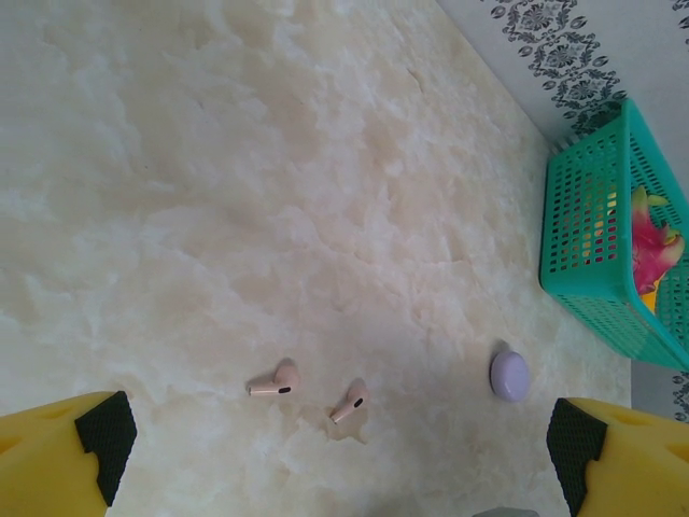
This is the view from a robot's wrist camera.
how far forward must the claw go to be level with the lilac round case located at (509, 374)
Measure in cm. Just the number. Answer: 24.5
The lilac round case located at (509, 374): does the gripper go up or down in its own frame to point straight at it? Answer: down
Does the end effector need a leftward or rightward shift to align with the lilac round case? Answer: right
